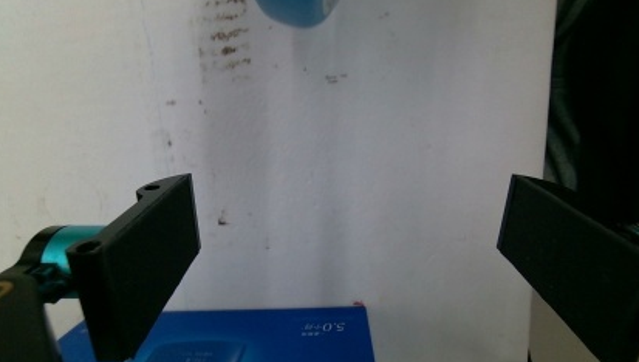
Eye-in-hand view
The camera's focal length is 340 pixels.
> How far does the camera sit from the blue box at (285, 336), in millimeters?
about 254 millimeters
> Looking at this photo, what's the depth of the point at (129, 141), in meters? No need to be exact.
about 0.27 meters
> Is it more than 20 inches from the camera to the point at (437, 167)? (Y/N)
N
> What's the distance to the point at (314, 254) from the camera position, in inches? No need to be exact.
about 11 inches
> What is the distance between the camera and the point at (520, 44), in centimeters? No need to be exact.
about 25 centimeters
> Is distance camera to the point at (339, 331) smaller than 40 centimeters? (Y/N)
Y
